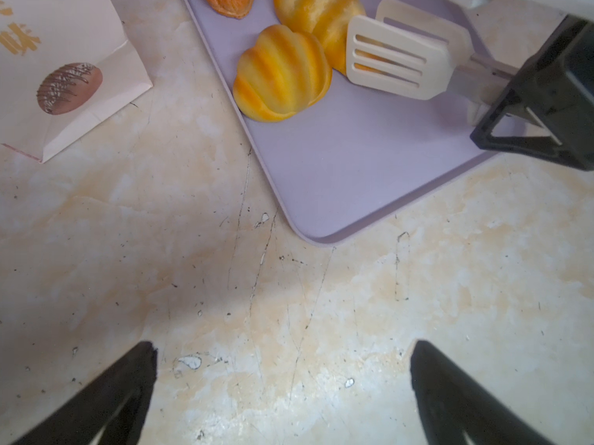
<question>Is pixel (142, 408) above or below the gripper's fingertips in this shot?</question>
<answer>Pixel (142, 408) appears below the gripper's fingertips in the shot.</answer>
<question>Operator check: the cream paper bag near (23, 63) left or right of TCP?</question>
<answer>Left.</answer>
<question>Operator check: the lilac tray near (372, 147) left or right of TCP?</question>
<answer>Right.</answer>
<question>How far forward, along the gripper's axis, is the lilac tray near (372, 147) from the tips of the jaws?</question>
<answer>0.186 meters ahead.</answer>
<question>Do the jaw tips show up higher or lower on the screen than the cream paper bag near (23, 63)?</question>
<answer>In the photo, the jaw tips appear lower than the cream paper bag near (23, 63).</answer>
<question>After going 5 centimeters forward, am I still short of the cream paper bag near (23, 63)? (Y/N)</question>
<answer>Y</answer>
